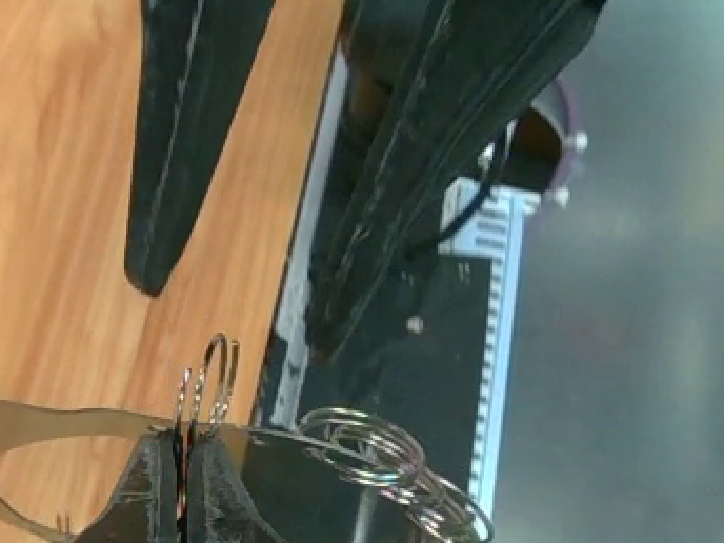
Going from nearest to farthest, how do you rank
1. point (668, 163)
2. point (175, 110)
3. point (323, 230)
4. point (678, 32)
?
1. point (175, 110)
2. point (323, 230)
3. point (668, 163)
4. point (678, 32)

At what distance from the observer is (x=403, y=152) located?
127 millimetres

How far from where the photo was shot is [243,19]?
136mm

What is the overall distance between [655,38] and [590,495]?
1.056 feet

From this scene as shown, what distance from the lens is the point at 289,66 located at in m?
0.60

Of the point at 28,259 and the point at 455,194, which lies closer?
the point at 28,259

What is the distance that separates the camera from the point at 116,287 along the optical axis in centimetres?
50.4

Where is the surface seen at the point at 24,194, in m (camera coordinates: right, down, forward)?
(-0.200, -0.047, 0.521)

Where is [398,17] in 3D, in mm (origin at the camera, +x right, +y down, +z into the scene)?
(15, -120, 454)

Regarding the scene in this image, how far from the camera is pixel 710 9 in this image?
0.68 metres

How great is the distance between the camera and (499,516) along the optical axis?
1.572 ft

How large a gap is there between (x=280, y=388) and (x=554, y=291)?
16.9 centimetres

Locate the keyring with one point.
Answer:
(17, 424)

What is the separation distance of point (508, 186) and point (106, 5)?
28.4 centimetres

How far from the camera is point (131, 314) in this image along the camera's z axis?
0.50m

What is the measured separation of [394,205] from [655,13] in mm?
590

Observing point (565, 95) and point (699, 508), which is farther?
point (565, 95)

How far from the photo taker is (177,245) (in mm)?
139
